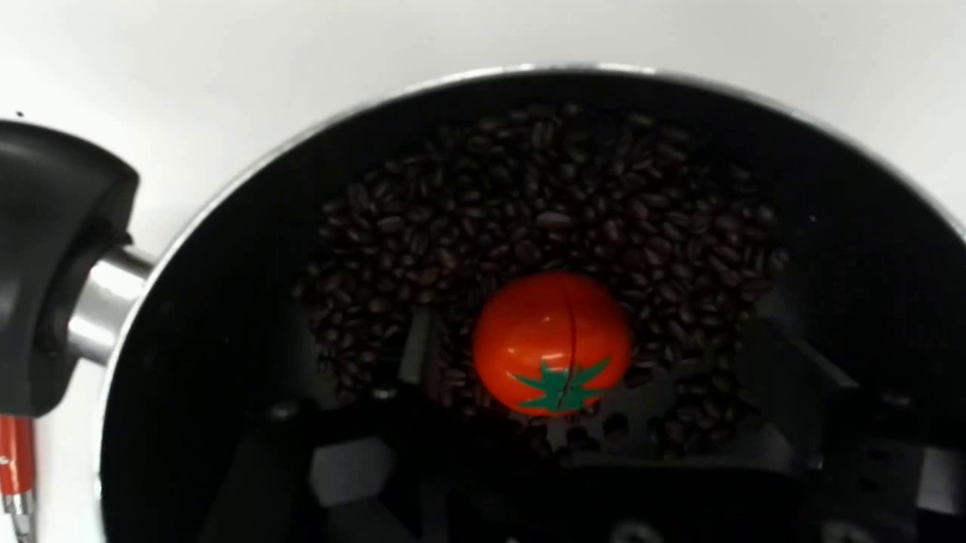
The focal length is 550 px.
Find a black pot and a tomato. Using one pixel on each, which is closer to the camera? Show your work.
Black pot: pixel (189, 325), depth ≈ 17.7 cm
Tomato: pixel (552, 334), depth ≈ 20.0 cm
Depths: 17.7 < 20.0
Closer: black pot
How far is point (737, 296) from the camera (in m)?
0.22
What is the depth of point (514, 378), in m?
0.20
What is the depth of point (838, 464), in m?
0.09
